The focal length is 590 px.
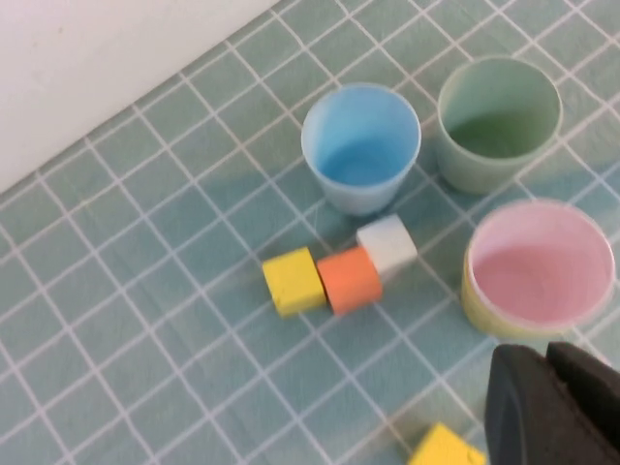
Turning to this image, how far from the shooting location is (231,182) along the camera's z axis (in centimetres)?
47.3

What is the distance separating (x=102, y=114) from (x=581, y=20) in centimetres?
41.0

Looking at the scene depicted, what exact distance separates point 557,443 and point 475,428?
0.346 m

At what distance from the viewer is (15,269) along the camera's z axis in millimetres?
463

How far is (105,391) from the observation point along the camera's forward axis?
428mm

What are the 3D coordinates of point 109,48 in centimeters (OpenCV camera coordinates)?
(-15.0, -14.2, 44.2)

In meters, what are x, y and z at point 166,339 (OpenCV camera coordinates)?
(-0.107, 0.074, 0.436)

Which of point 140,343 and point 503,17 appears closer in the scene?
point 140,343

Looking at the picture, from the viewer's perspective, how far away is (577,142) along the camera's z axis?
46.4 centimetres

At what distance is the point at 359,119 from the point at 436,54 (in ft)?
0.403

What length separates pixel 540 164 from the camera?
1.507 feet

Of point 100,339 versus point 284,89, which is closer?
point 100,339

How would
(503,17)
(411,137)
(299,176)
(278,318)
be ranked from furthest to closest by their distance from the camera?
1. (503,17)
2. (299,176)
3. (278,318)
4. (411,137)

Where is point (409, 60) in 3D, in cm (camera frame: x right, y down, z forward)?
(8.3, -15.1, 50.1)

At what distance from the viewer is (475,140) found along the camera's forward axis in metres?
0.471

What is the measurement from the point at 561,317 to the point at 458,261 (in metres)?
0.088

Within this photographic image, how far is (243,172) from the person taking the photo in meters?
0.475

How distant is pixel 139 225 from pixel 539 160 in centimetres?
31.7

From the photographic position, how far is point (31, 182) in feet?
1.595

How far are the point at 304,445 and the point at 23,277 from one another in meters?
0.251

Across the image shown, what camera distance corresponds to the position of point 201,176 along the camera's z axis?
1.564ft

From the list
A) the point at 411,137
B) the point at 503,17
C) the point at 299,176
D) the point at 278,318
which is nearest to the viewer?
the point at 411,137

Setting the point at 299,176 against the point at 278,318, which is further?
the point at 299,176
